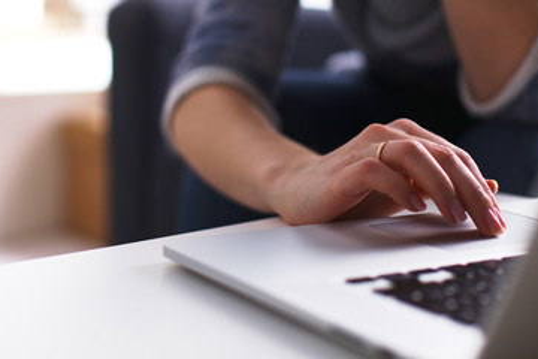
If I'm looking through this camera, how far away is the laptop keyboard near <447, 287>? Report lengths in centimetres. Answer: About 84.7 cm
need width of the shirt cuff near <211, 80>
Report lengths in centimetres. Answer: About 9.5 cm
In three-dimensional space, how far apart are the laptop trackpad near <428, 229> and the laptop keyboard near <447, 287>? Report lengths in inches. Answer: About 6.2 in
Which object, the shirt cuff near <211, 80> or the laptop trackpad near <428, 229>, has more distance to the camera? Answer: The shirt cuff
